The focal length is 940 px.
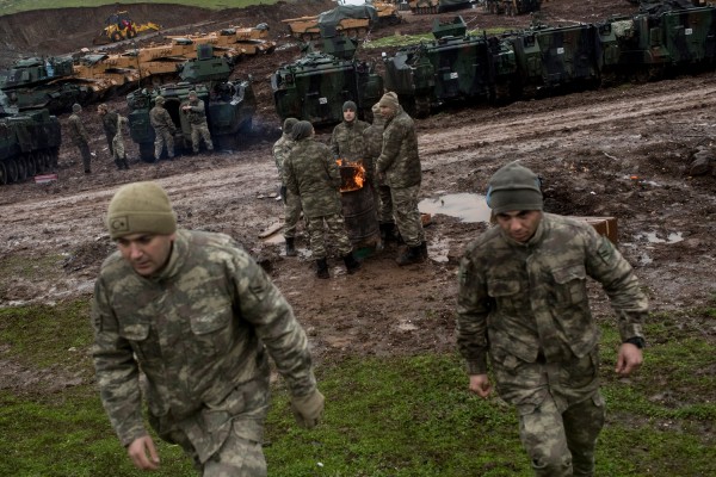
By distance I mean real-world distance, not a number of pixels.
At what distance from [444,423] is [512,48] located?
1656 cm

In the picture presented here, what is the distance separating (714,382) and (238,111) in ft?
55.2

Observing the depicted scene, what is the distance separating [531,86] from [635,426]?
16795 mm

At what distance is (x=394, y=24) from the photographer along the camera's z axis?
46.8 meters

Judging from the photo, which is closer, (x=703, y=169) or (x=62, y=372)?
(x=62, y=372)

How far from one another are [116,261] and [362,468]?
104 inches

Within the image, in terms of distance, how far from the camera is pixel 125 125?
2636cm

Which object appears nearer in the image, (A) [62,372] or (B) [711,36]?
(A) [62,372]

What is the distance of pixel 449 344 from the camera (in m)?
8.09

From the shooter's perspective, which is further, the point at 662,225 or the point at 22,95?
the point at 22,95

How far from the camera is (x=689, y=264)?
9.37 metres

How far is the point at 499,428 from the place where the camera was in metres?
6.22

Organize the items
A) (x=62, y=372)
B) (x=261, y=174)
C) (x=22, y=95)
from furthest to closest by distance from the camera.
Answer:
(x=22, y=95) > (x=261, y=174) > (x=62, y=372)

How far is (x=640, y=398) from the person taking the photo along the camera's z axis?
252 inches

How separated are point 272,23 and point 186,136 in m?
34.6

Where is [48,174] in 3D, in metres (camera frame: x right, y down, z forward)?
(-7.49, -1.55, 22.69)

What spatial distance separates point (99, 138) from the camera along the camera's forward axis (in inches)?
1043

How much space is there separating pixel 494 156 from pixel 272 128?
9.76 metres

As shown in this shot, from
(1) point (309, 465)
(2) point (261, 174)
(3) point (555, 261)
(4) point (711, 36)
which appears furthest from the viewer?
(4) point (711, 36)

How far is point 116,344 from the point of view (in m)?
3.99

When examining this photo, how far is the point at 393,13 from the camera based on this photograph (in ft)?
153

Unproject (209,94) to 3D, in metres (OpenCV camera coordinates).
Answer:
(-3.56, -3.45, 22.48)

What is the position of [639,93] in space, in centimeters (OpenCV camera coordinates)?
(622, -321, 2073)
